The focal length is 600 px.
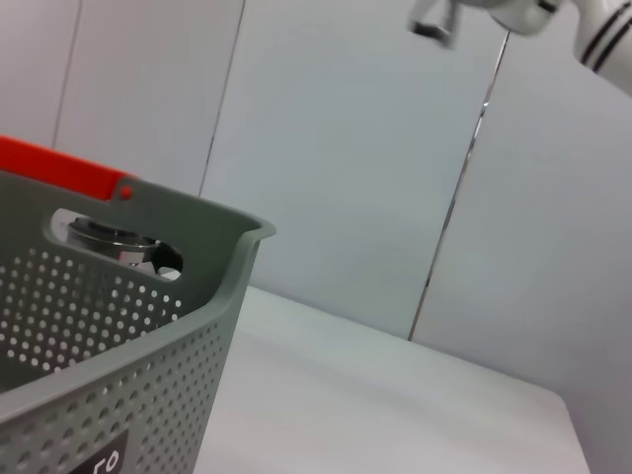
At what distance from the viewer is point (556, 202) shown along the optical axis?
84.0 cm

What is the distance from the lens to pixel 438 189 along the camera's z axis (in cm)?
87.7

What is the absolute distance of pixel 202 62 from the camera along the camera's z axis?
36.12 inches

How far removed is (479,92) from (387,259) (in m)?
0.271

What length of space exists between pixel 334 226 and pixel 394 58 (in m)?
0.261

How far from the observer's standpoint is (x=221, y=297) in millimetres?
315

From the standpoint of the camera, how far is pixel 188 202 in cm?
41.0

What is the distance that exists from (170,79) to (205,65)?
0.211 ft

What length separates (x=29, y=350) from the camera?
45.2cm

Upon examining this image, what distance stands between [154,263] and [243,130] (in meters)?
0.414

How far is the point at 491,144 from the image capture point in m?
0.854

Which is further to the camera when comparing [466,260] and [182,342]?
[466,260]

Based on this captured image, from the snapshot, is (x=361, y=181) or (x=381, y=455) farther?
(x=361, y=181)

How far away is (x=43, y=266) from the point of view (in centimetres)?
44.5

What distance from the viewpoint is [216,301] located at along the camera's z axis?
1.024ft

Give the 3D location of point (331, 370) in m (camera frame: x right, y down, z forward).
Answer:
(0.025, 0.151, 0.698)

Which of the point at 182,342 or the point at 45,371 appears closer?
the point at 182,342

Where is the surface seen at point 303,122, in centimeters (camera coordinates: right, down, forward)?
(-1.0, -18.1, 91.8)

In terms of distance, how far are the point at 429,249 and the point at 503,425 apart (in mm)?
287

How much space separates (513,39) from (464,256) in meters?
0.307

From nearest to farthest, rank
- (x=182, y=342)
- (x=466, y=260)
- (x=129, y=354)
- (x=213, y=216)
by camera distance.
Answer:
(x=129, y=354) → (x=182, y=342) → (x=213, y=216) → (x=466, y=260)

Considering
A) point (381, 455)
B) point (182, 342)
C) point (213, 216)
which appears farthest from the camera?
point (381, 455)

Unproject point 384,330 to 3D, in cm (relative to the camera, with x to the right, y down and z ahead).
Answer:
(11.4, 13.7, 91.8)
